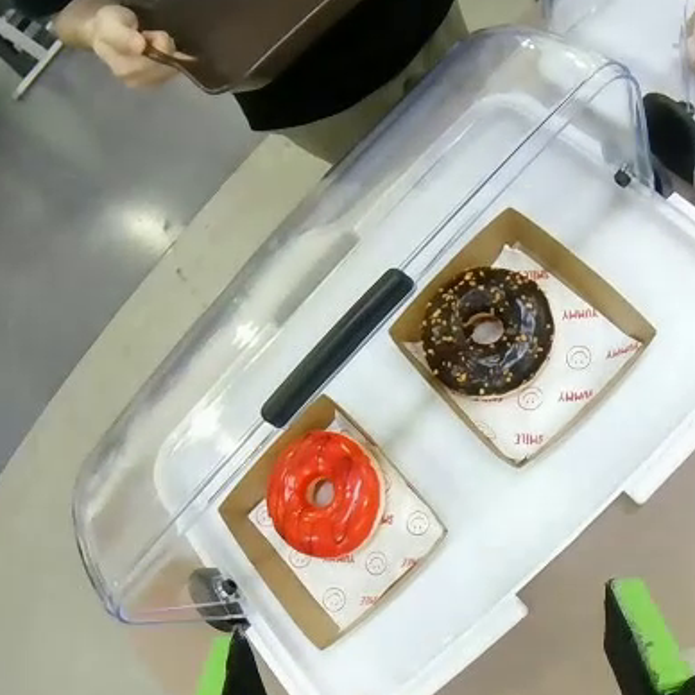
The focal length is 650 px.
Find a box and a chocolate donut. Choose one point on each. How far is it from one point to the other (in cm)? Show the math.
Box: pixel (513, 228), depth ≈ 45.1 cm
Chocolate donut: pixel (480, 296), depth ≈ 43.9 cm
Difference in the image plane ≈ 6.0 cm
Depth difference = 45.1 - 43.9 = 1.2 cm
Total distance = √(difference in the image plane² + depth difference²) = √(6.0² + 1.2²) = 6.1 cm
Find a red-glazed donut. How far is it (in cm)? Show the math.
Pixel: (321, 527)
Edges: (325, 432), (325, 557)
Span in the image = 557 - 432 = 125 px
True span ≈ 9.1 cm
Distance = focal length · true span / span in the image = 650 · 9.1 / 125 = 47.3 cm
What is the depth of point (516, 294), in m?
0.432
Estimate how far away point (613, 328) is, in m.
0.425
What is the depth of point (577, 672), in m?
0.403
